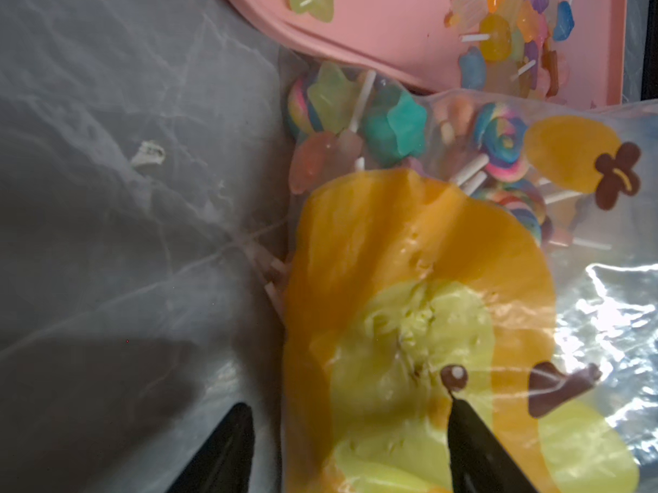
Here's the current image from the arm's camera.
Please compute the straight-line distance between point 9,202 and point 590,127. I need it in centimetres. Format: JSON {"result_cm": 15.0}
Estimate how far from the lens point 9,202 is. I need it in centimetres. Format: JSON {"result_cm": 8.0}
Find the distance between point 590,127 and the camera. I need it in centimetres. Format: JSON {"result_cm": 10.4}
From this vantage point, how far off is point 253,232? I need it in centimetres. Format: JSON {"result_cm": 11.4}
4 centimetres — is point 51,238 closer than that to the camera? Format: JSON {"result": false}
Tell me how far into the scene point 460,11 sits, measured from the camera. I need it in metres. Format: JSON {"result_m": 0.160}
